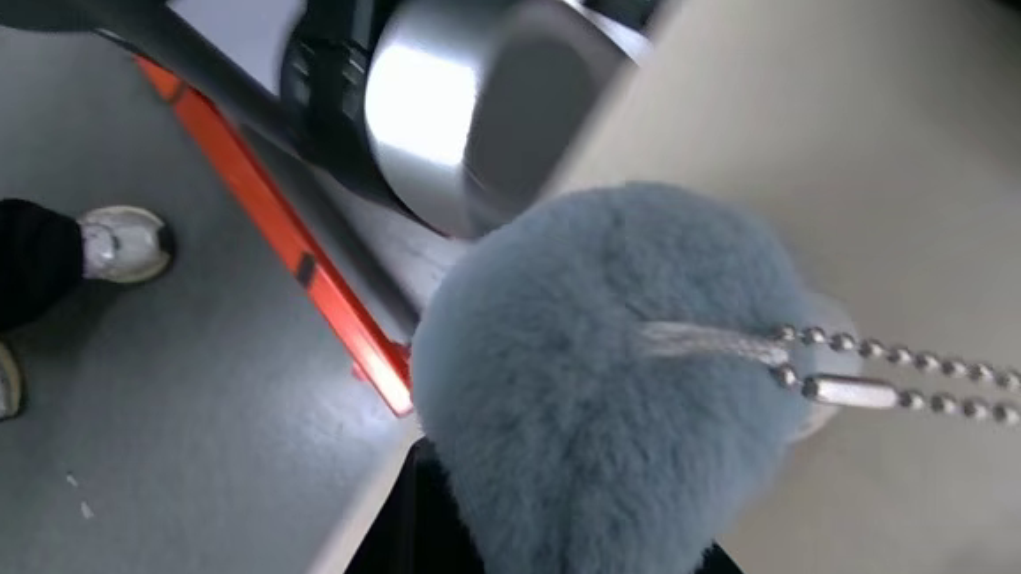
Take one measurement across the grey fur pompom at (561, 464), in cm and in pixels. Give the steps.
True size ≈ 3.2 cm
Opposite edges: (414, 376), (705, 550)
Apparent size = √((705 − 414)² + (550 − 376)²) = 339 px
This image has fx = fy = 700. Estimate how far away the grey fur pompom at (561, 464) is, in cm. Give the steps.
Depth = focal length × true size / apparent size = 700 × 3.2 / 339 = 6.6 cm
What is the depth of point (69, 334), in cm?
99.8
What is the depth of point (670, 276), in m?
0.067
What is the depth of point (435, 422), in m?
0.069
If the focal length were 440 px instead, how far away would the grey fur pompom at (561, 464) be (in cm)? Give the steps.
Depth = focal length × true size / apparent size = 440 × 3.2 / 339 = 4.2 cm
